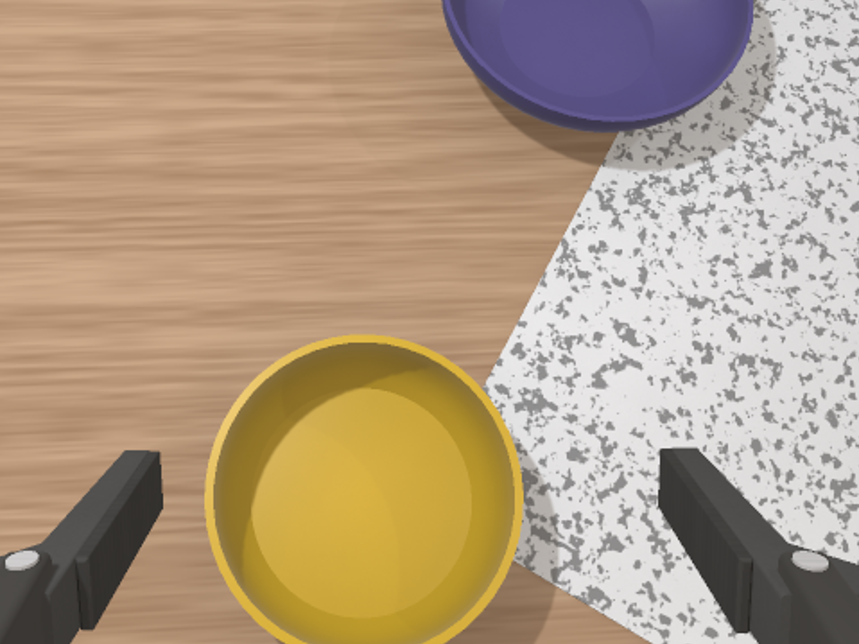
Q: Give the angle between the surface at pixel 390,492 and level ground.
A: ~0 deg
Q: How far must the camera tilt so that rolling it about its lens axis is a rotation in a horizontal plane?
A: ~18 deg
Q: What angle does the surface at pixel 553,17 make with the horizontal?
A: ~0 deg
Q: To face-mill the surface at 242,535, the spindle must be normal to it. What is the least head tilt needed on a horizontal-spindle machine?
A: ~32 deg
